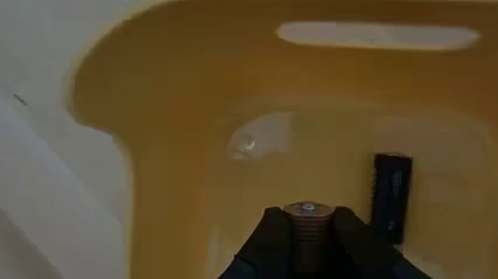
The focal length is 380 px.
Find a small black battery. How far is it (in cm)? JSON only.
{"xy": [393, 166], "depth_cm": 14.8}
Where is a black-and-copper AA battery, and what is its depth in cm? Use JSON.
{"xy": [310, 214], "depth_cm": 9.6}
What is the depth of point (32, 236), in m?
0.184
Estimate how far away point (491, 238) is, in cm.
14.9
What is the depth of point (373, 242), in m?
0.080
